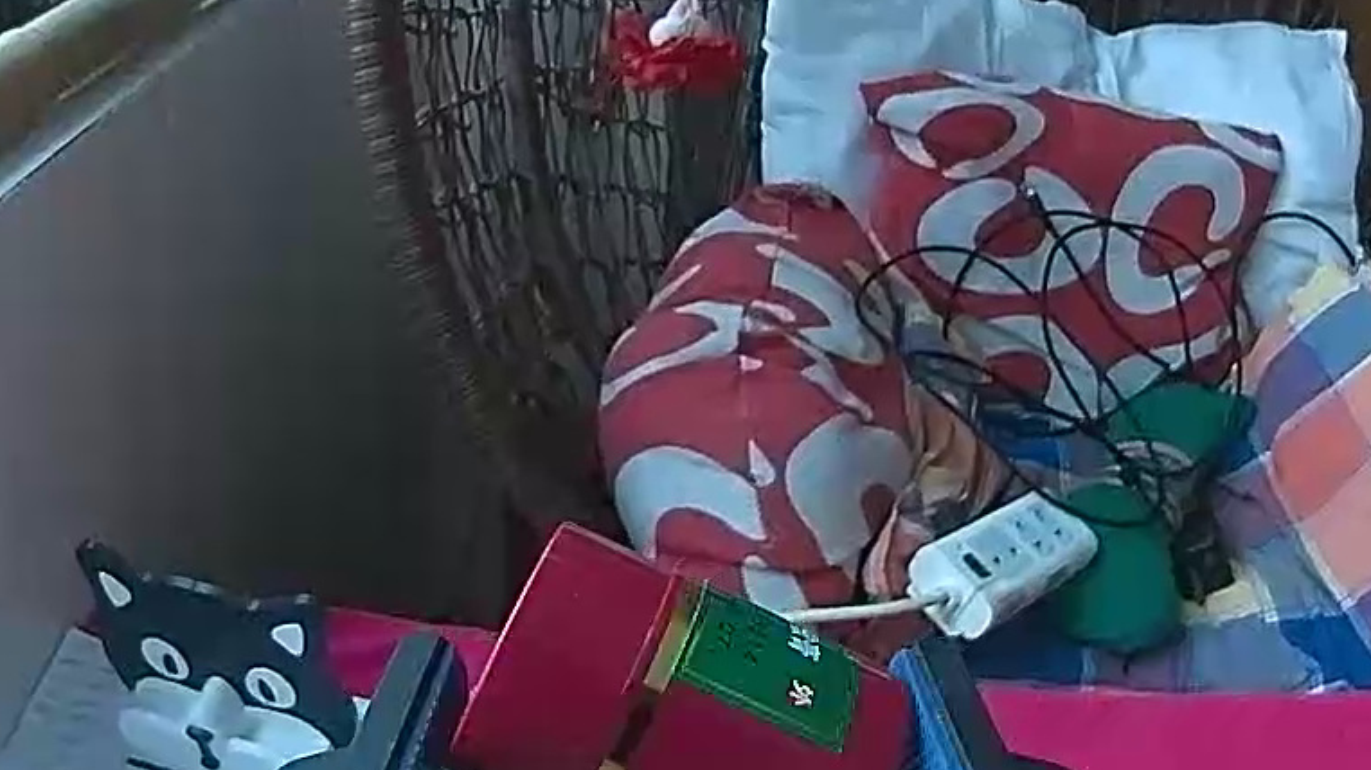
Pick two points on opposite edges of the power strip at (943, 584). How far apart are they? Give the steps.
Real size ≈ 5.8 cm
Edge pixels: (923, 543), (972, 641)
Apparent size = √((972 − 923)² + (641 − 543)²) = 110 px
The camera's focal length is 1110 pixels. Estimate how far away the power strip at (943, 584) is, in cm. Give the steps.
Distance = focal length × real size / apparent size = 1110 × 5.8 / 110 = 58.5 cm
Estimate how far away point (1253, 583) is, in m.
0.668
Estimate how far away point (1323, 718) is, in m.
0.530
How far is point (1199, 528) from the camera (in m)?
0.696
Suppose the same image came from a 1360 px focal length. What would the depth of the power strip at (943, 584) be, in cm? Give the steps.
Distance = focal length × real size / apparent size = 1360 × 5.8 / 110 = 71.7 cm
